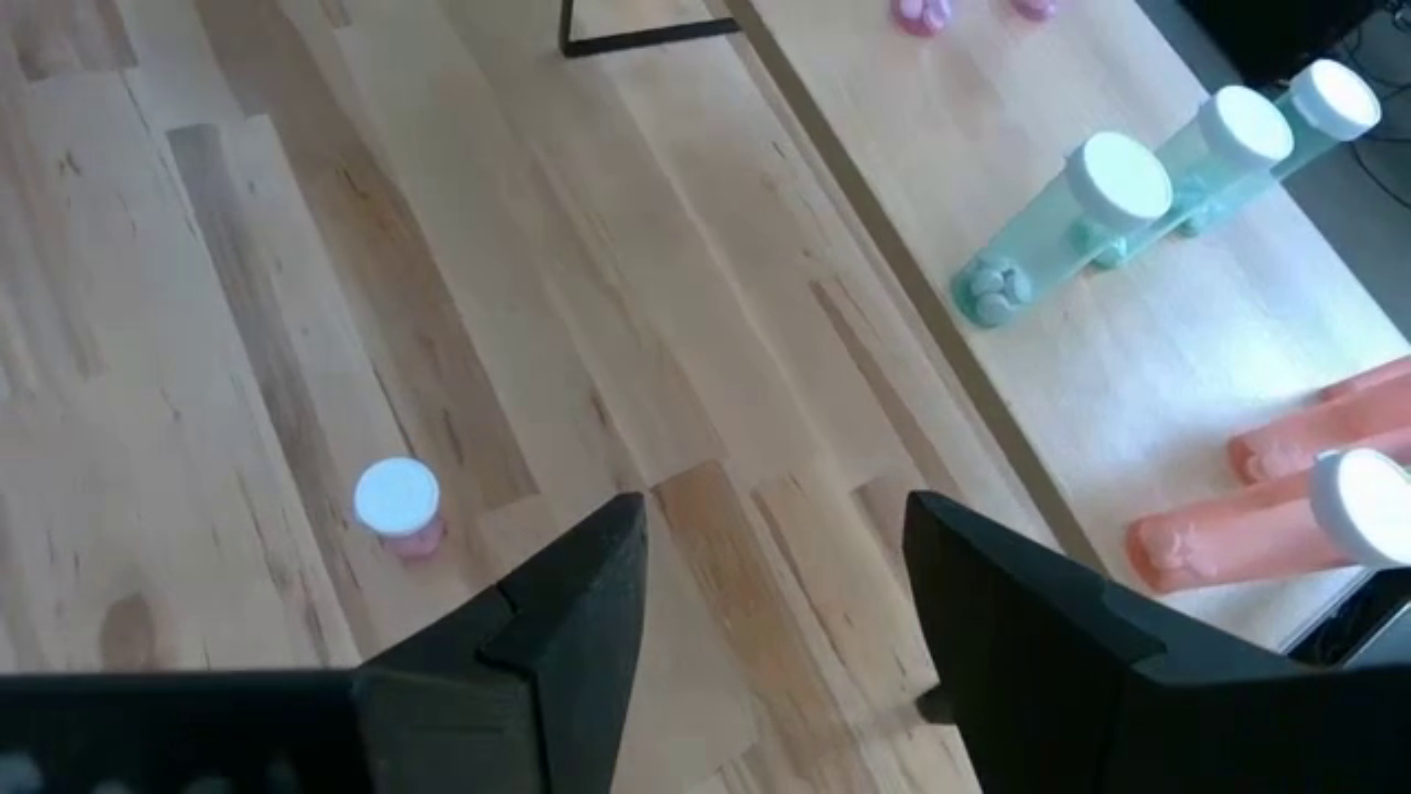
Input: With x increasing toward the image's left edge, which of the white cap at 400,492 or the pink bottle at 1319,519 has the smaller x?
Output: the pink bottle
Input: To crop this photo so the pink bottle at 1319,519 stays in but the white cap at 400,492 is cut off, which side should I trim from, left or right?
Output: left
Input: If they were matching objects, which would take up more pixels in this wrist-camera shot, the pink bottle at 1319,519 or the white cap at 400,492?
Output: the pink bottle
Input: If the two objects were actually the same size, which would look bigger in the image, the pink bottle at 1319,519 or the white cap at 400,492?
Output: the pink bottle
